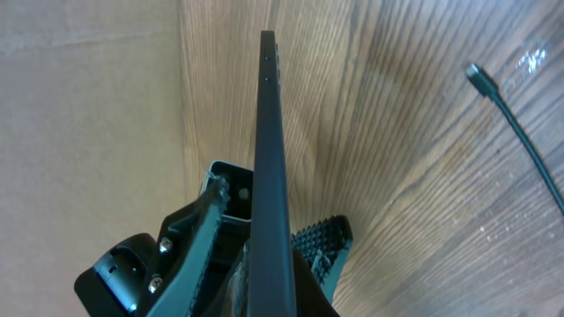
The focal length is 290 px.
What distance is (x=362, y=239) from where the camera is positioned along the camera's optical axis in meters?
0.383

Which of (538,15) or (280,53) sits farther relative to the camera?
(280,53)

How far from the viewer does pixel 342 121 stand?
32.1 cm

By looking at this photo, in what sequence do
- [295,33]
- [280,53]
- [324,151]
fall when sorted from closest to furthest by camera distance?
[295,33]
[280,53]
[324,151]

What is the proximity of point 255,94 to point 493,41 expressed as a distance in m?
0.263

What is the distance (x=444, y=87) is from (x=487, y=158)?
72 mm

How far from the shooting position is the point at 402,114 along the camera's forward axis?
10.85 inches

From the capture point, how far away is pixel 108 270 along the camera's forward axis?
22.3cm

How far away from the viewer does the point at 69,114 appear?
0.371m

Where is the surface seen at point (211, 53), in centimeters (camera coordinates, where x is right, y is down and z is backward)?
(-9.6, -14.9, -40.7)

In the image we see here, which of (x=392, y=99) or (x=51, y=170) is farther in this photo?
(x=51, y=170)

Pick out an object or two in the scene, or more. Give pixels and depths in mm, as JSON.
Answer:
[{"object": "phone", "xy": [268, 132], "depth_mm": 97}]

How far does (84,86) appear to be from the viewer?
0.366 m

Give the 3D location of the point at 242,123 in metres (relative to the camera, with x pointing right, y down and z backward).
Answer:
(-0.055, -0.051, -0.434)

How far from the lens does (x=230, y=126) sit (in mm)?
455

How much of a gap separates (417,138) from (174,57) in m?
0.372

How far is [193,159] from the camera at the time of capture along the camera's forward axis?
0.586 m
